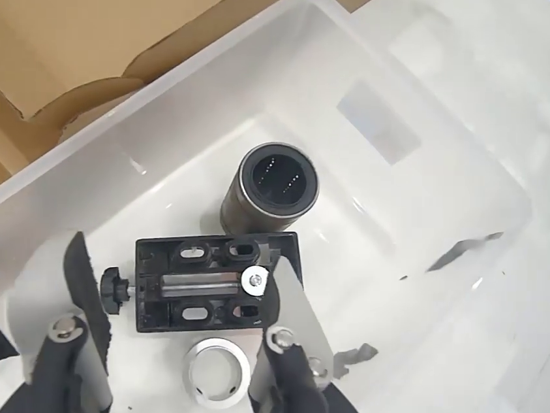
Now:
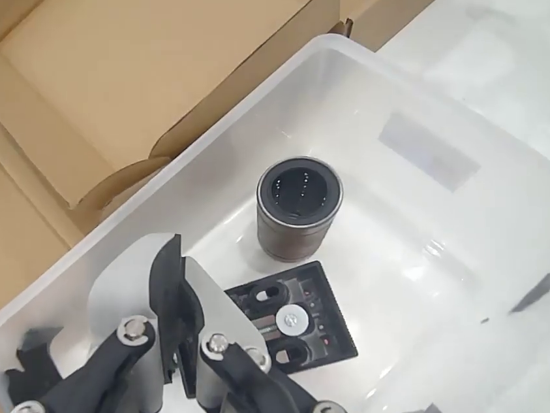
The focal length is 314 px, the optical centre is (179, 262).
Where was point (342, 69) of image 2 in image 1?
[319, 28]
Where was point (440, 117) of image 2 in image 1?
[399, 91]
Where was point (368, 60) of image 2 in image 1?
[345, 24]
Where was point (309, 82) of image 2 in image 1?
[286, 33]
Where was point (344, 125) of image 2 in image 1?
[306, 87]
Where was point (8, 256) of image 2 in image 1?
out of view
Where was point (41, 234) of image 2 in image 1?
out of view
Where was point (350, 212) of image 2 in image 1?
hidden
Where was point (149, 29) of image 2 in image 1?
out of view
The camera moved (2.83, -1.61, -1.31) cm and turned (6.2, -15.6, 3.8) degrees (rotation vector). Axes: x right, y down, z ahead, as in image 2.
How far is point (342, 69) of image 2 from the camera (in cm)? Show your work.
In image 1: (319, 28)
Lens distortion: too large to triangulate
Estimated depth ≈ 19.3 cm
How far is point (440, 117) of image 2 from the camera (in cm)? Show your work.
In image 1: (399, 91)
Lens distortion: too large to triangulate
Estimated depth ≈ 16.7 cm
